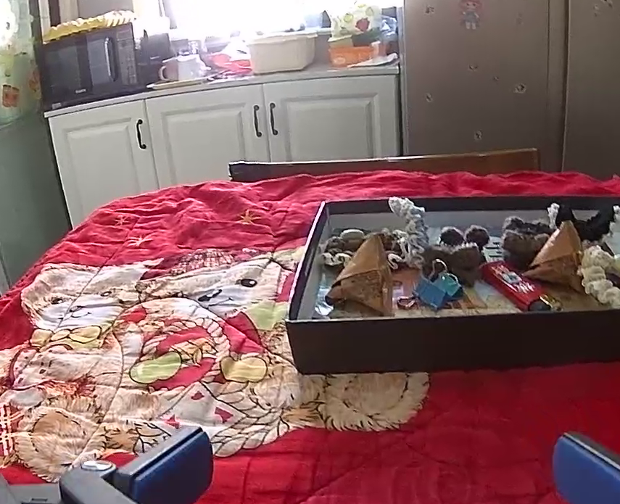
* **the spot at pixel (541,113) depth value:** 136 centimetres
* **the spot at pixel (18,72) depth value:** 190 centimetres
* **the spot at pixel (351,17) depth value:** 186 centimetres
